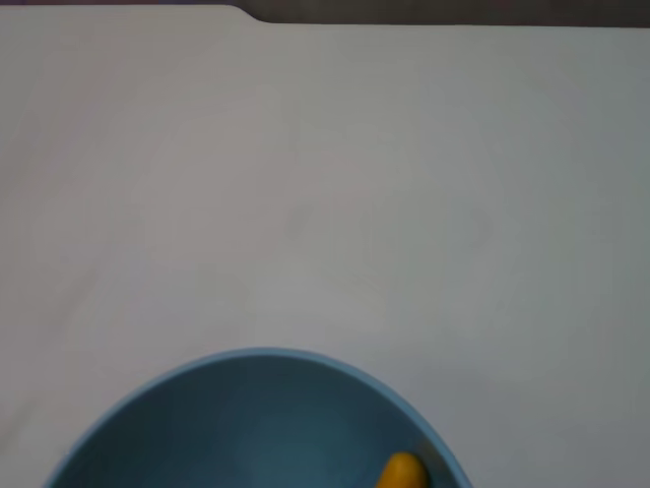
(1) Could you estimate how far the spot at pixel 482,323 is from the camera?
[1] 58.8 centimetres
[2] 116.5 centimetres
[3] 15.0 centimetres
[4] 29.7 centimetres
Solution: [4]
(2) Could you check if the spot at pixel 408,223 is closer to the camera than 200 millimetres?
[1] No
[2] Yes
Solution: [1]
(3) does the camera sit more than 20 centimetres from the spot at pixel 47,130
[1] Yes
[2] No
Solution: [1]
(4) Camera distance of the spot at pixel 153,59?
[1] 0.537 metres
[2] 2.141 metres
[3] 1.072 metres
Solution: [1]
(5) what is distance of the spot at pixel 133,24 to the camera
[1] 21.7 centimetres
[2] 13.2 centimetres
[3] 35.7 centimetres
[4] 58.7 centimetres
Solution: [4]
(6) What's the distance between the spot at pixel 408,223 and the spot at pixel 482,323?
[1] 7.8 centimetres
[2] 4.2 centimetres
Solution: [1]
